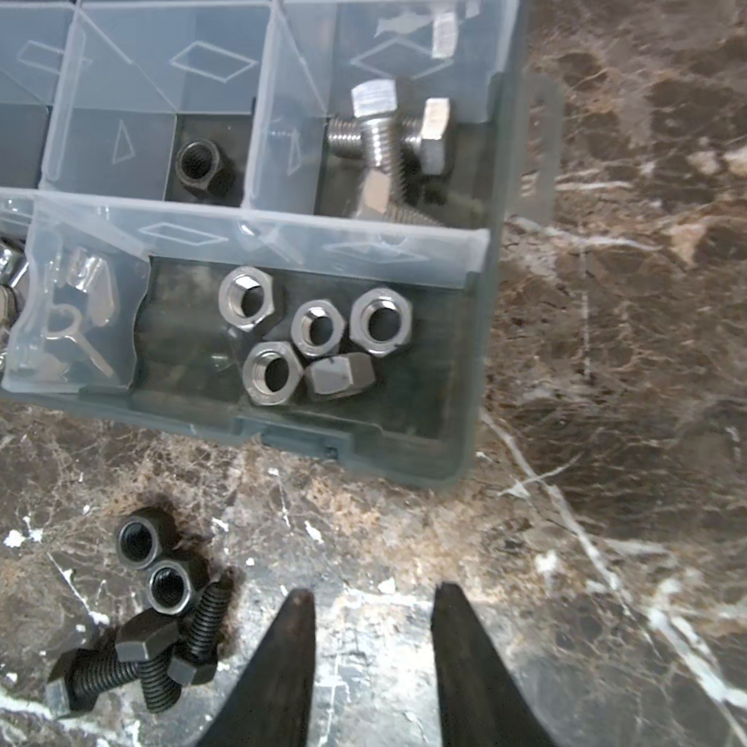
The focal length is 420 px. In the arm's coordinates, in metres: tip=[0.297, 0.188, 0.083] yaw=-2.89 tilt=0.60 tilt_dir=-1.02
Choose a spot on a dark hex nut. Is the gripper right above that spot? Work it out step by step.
Dark hex nut: pixel (145, 535)
Spot straight below the gripper: (408, 524)
Error right in the picture: about -0.115 m
Error up in the picture: about -0.008 m
Picture right, in the arm's axes = (cos(yaw), sin(yaw)) = (cos(-2.89), sin(-2.89)) = (-0.969, -0.249)
Picture up, in the arm's axes = (-sin(yaw), cos(yaw)) = (0.249, -0.969)
Move = error right * picture right + error up * picture up = -0.115 * (-0.969, -0.249) + (-0.008) * (0.249, -0.969) = (0.109, 0.036) m
New position = tip + move = (0.297, 0.188) + (0.109, 0.036) = (0.406, 0.224) m
Length of the move = sqrt(0.109^2 + 0.036^2) = 0.115 m
Lined up (within 0.02 m)? 0.115 >= 0.02, so no
